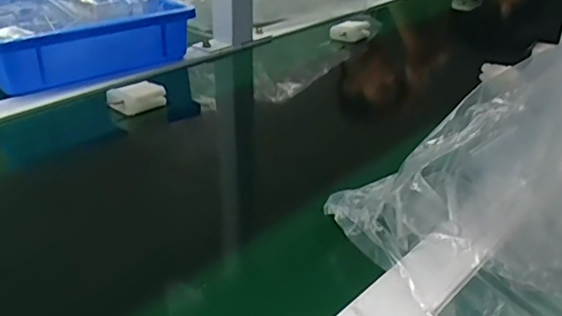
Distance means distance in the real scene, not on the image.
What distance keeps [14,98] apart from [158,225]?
360 mm

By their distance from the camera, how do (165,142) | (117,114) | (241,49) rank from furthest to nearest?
(165,142), (241,49), (117,114)

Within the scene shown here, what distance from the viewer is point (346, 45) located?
2.690ft

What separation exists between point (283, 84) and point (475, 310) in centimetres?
63.9

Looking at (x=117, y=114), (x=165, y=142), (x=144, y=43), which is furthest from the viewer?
(x=165, y=142)

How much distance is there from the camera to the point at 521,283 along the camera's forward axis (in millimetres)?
344

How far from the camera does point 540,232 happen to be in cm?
38.0

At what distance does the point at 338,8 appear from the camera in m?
0.945

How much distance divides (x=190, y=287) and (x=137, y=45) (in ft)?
1.414

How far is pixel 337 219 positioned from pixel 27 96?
1.279ft

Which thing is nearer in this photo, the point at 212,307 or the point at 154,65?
the point at 154,65

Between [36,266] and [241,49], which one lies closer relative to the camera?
[241,49]

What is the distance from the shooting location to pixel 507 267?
34.7 centimetres

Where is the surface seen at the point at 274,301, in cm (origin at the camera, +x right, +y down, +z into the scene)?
(-1.1, 24.0, 95.9)

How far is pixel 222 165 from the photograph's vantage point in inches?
34.09

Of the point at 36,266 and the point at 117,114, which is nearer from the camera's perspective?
the point at 117,114

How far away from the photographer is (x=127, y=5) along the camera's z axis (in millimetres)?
741

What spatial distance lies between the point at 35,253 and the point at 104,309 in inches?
5.56

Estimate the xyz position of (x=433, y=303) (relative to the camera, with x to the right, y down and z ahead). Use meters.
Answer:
(0.089, 0.085, 0.337)

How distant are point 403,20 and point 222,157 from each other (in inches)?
35.91

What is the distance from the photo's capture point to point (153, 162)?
0.881 m

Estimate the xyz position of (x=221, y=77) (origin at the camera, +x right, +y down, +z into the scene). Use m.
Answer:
(-0.083, -0.112, 0.800)

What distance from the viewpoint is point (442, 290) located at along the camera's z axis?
351 mm
